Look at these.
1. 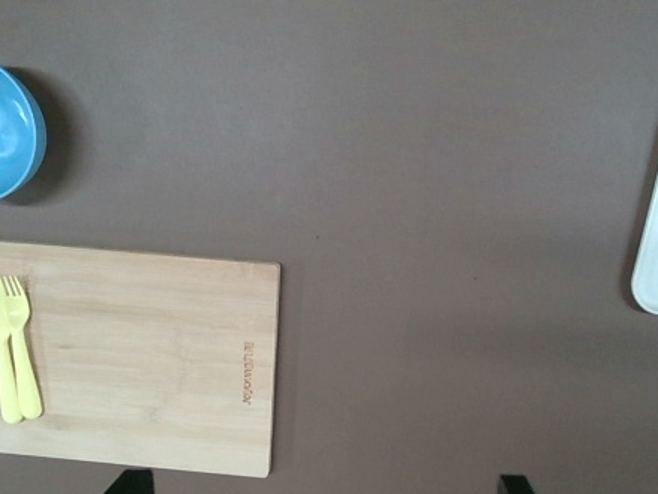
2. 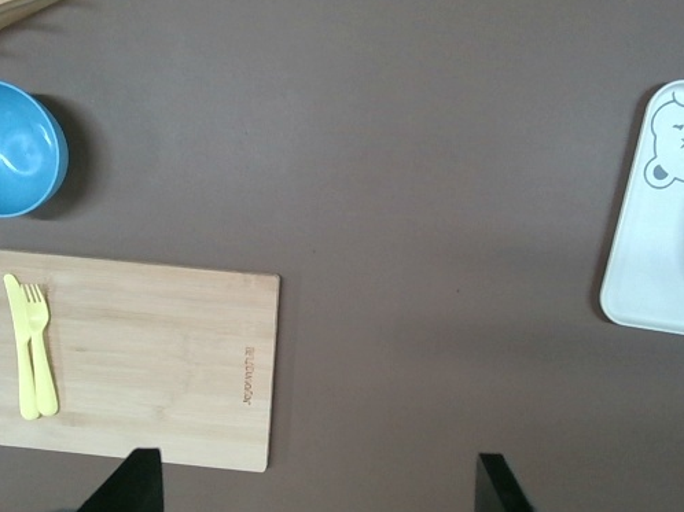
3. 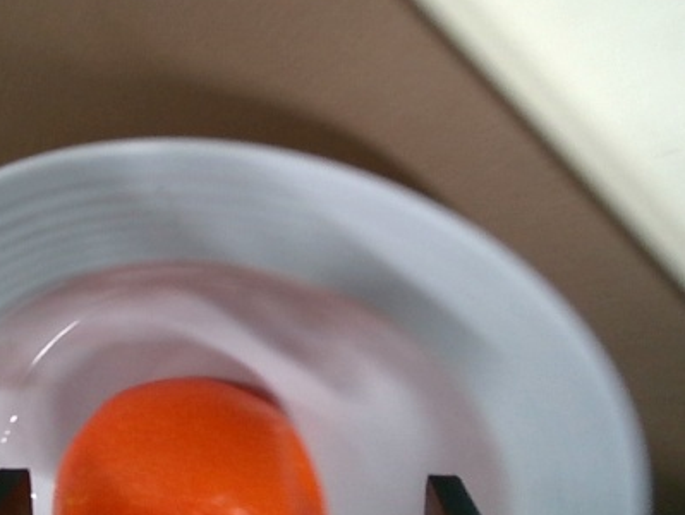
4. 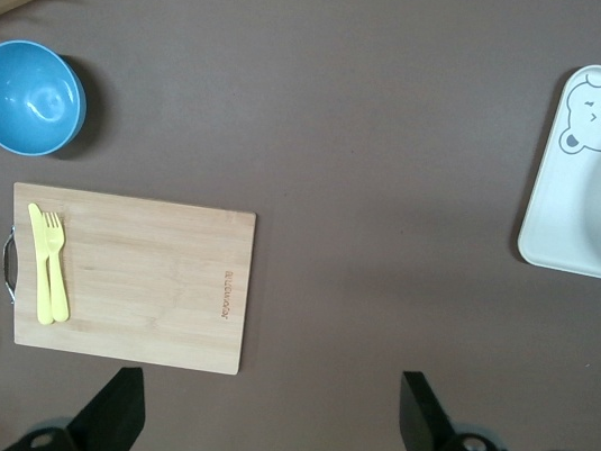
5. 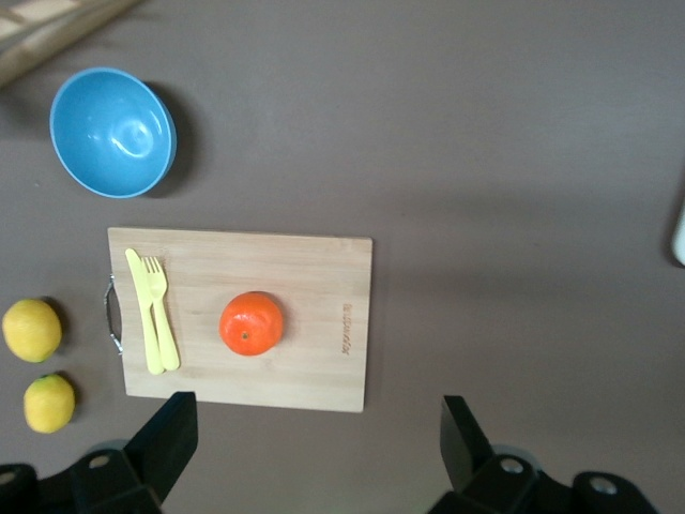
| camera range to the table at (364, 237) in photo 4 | 60 cm |
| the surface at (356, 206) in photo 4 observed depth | 59 cm |
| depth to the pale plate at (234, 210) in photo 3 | 14 cm |
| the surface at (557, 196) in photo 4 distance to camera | 58 cm |
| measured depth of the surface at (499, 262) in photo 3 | 14 cm |
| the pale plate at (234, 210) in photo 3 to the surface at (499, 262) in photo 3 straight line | 6 cm |
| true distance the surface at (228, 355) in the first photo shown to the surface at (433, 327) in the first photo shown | 22 cm |
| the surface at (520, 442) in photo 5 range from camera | 58 cm |
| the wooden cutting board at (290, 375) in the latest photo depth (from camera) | 56 cm |
